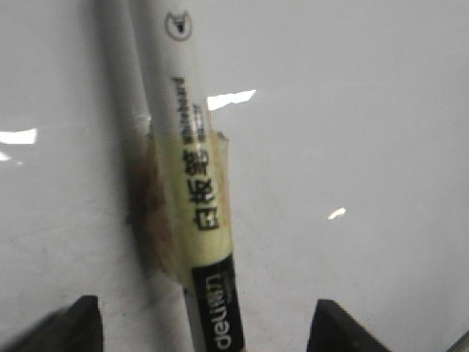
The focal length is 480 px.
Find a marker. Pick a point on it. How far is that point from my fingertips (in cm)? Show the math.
Where the fingertips would meet: at (208, 331), depth ≈ 11.6 cm
Marker: at (162, 13), depth ≈ 10.9 cm
Forward = object depth - fingertip depth = 10.9 - 11.6 = -0.7 cm
Right of the fingertips ≈ -1.0 cm
Down from the fingertips ≈ -7.4 cm
Straight-line distance = √(forward² + right² + down²) = √((-0.7)² + (-1.0)² + (-7.4)²) = 7.5 cm
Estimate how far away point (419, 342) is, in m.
0.253
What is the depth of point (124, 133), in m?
0.131
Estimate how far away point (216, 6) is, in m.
0.142
